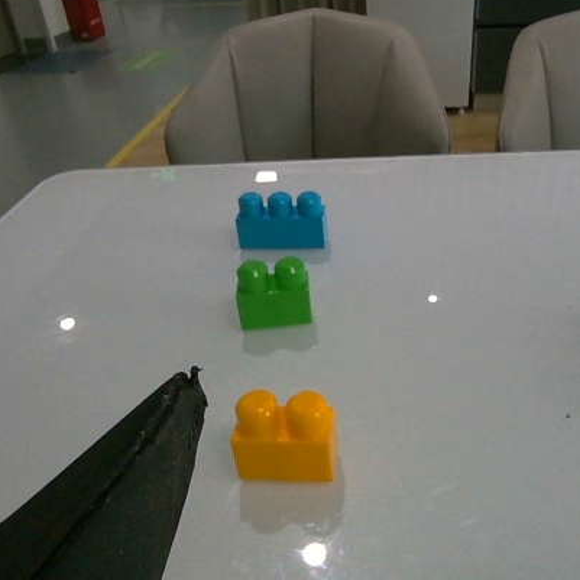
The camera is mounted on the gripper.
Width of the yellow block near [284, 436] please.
Around 6.7 centimeters.
